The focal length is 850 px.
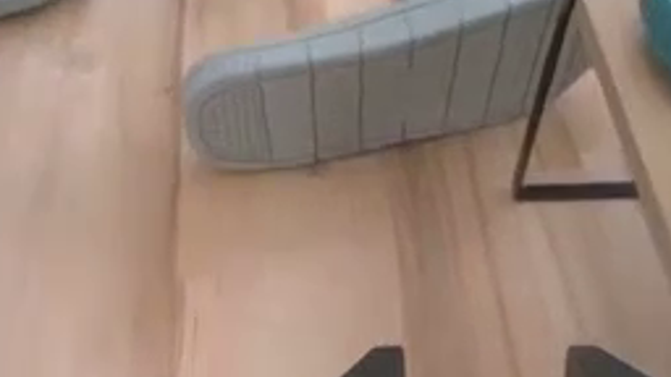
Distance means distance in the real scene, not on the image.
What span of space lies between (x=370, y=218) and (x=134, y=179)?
0.436 feet

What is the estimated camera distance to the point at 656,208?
0.284m

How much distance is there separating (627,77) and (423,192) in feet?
0.567

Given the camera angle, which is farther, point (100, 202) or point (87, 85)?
point (87, 85)

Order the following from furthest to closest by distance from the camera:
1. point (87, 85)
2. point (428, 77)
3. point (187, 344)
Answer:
point (87, 85) → point (428, 77) → point (187, 344)

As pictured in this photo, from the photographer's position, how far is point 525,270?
443 millimetres

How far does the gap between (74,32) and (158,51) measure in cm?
5.7

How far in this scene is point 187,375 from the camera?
403mm

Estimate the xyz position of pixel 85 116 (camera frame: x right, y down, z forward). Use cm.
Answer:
(-14.5, -4.2, 51.5)

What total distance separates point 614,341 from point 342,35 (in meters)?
0.206

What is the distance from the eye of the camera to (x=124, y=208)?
1.538 ft

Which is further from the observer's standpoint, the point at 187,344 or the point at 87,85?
the point at 87,85

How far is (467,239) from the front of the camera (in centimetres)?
45.6

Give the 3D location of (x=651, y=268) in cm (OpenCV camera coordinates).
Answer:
(17.1, 4.3, 44.3)

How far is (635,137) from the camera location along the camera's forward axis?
0.304 metres

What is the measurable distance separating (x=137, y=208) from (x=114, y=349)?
0.087 meters

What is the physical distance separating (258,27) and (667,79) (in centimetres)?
31.2

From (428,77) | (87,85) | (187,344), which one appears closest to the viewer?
(187,344)

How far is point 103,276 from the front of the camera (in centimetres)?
44.0

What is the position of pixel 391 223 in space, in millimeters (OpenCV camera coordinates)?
(32, 20, 463)

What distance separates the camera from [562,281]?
43.8cm

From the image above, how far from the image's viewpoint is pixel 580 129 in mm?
512
